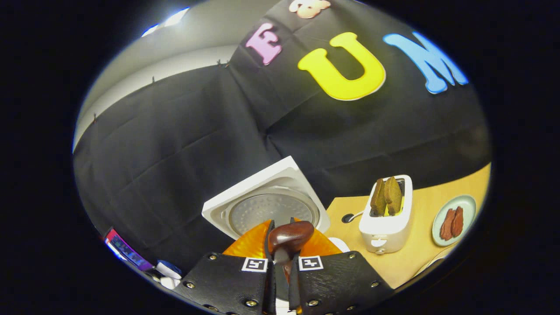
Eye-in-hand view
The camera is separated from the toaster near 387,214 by 0.227 m.
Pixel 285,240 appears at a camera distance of 0.078 m.
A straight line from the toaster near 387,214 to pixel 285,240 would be 0.290 m long.
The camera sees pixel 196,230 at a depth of 0.585 m.
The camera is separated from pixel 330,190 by 0.677 m.
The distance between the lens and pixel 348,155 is 0.548 m.
